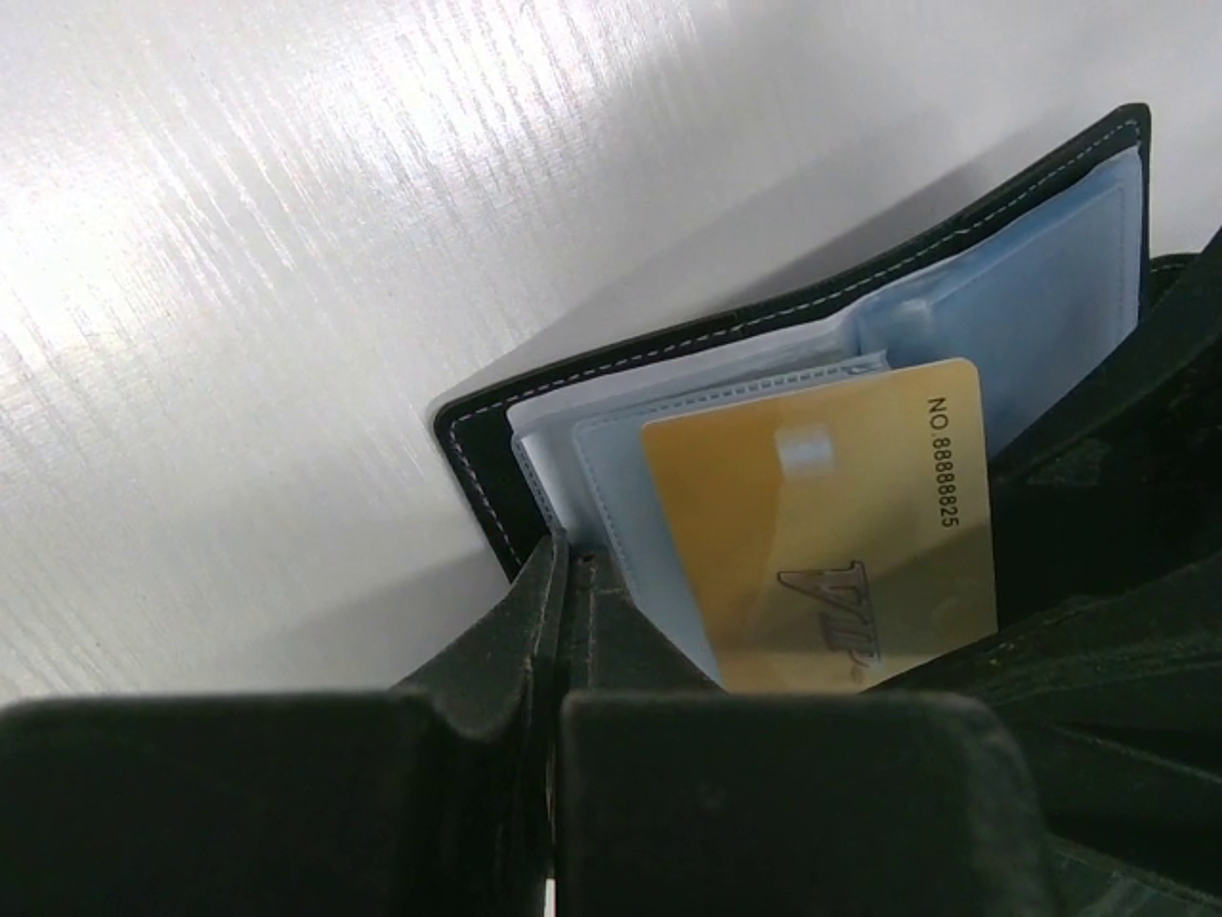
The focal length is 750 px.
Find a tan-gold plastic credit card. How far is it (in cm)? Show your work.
Pixel: (821, 535)
Edges: (684, 571), (988, 505)
Apparent size = √((988 − 684)² + (571 − 505)²) = 311 px
Actual size ≈ 5.3 cm
Depth = focal length × actual size ÷ apparent size = 750 × 5.3 ÷ 311 = 12.8 cm
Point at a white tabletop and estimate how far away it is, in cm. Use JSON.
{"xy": [230, 287], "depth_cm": 11.9}
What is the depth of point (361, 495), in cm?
13.5
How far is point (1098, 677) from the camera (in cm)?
9.5
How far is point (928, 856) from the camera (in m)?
0.029
